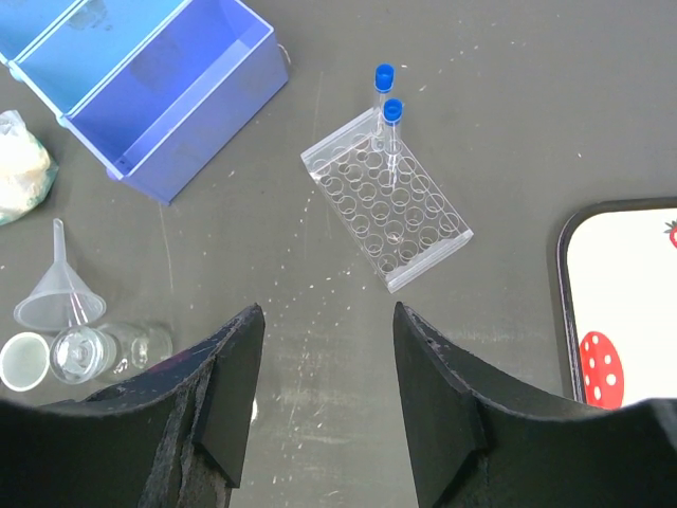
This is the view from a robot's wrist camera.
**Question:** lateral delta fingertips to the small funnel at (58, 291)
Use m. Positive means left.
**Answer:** 0.220

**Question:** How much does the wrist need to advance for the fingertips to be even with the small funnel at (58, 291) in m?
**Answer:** 0.111

